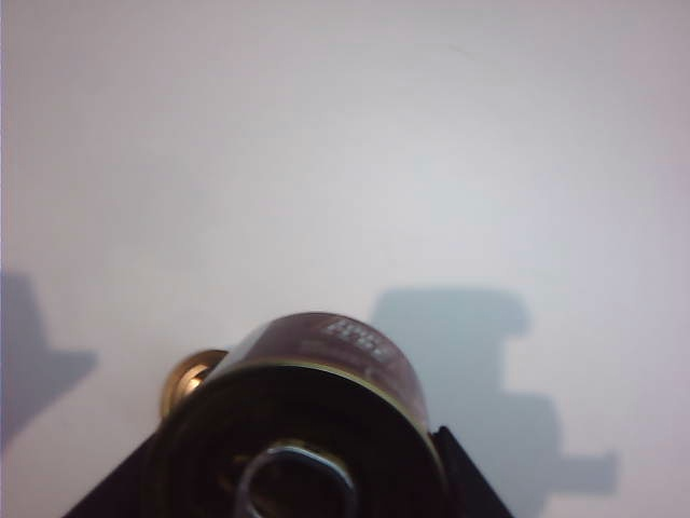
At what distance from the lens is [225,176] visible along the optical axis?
13.41 inches

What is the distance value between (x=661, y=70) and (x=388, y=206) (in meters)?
0.198

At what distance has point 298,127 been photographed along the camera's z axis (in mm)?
344

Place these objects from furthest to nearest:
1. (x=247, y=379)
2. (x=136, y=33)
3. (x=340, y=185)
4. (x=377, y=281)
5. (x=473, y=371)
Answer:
(x=136, y=33), (x=340, y=185), (x=377, y=281), (x=473, y=371), (x=247, y=379)

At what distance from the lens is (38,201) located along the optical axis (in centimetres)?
35.6

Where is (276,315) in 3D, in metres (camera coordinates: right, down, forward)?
(-0.047, 0.036, 0.306)

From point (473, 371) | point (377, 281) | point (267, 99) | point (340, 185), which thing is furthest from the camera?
point (267, 99)

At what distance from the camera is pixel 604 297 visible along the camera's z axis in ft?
0.927

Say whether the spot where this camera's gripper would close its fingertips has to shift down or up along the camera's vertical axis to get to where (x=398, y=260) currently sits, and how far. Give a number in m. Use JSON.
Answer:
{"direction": "up", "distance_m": 0.035}

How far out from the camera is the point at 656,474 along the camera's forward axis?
0.830 feet

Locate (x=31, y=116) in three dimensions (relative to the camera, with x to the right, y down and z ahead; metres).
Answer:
(-0.247, -0.109, 0.381)

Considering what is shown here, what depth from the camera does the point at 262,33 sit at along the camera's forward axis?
373 millimetres

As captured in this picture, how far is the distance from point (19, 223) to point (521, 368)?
35.2 cm

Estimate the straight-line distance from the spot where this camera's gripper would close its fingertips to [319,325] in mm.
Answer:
25

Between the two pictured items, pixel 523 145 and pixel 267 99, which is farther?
pixel 267 99

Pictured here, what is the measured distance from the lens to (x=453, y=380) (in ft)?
0.918

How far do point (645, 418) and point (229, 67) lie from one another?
353mm

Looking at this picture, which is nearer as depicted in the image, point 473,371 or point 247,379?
point 247,379

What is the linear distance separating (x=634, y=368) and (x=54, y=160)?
409 mm

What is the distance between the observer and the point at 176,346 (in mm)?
308

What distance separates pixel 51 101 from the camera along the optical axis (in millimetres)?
382

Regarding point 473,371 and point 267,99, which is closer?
point 473,371

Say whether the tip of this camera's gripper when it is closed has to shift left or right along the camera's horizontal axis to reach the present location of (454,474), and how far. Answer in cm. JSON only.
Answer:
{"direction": "right", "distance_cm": 2.7}

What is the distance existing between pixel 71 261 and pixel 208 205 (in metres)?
0.101

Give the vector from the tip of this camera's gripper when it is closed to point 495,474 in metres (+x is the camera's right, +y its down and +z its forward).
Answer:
(0.086, 0.078, 0.167)

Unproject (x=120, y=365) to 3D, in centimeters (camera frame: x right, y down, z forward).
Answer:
(-14.5, 6.8, 30.9)

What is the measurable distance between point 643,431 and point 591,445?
0.028 m
